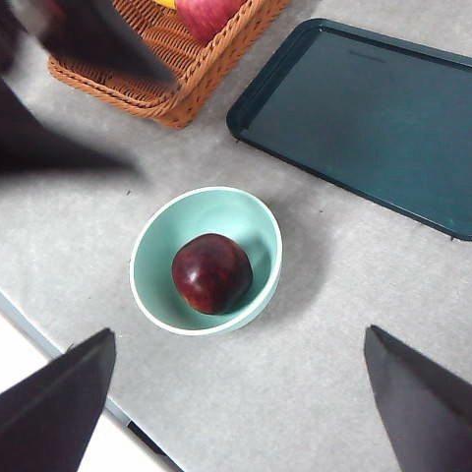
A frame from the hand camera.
Query: From the camera's view, to reach the plum at 210,272, which way must the tray at 389,118 travel horizontally?
Result: left
Query: As seen in the frame, on which horizontal side of the bowl at 204,210 are the fingertips?
Result: right
Query: Would a person carrying the basket at 197,86 over to the tray at 389,118 have to move it toward the right or the left side of the photo?
Result: right
Query: To put the tray at 389,118 at the plum at 210,272, which way in the frame must it move? Answer with up or down.
Result: down
Query: Looking from the basket at 197,86 in the image, is the bowl at 204,210 up or down?
Result: down
Query: Picture the gripper moving 600 mm forward the way it points: would its fingertips end up short of the basket at 197,86?
Result: no
